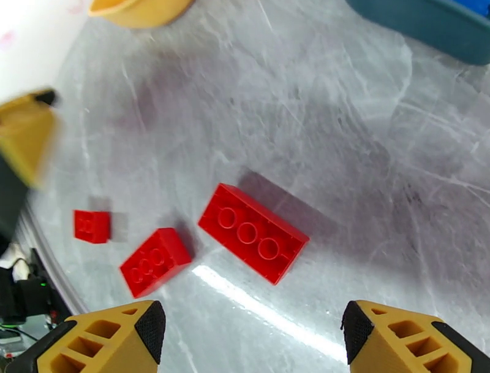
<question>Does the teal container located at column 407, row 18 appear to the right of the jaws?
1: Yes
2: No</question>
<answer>1</answer>
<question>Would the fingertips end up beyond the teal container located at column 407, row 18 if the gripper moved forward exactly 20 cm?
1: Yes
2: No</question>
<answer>1</answer>
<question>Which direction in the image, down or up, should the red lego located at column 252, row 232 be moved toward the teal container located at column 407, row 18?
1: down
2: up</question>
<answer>2</answer>
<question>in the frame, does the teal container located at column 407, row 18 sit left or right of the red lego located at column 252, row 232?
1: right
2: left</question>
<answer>1</answer>
